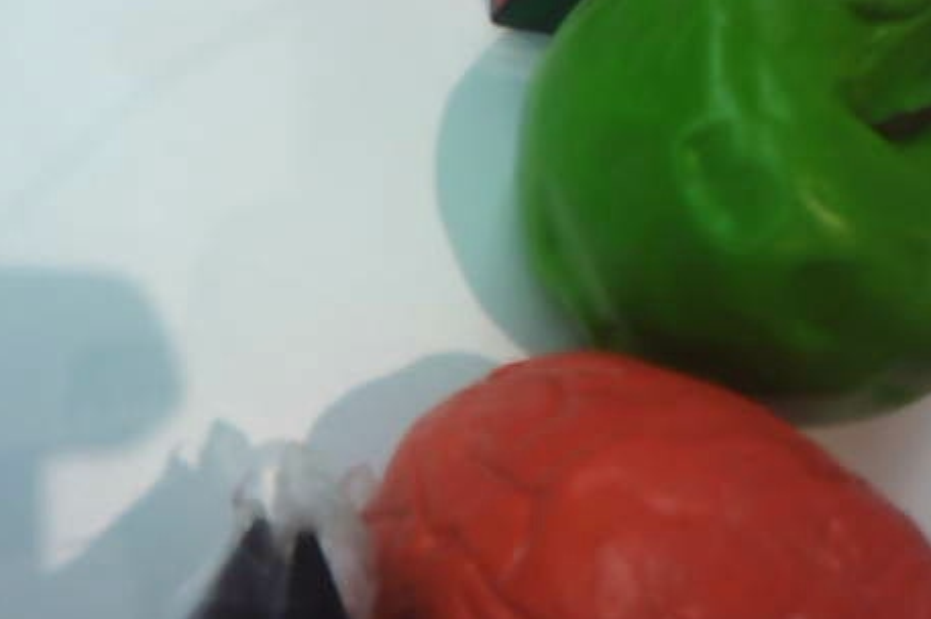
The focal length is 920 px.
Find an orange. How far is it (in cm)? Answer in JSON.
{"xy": [659, 524], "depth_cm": 9.0}
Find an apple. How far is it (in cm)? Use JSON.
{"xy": [769, 139], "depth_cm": 11.2}
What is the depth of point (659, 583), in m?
0.086
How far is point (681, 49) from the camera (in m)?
0.119
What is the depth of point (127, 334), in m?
0.148
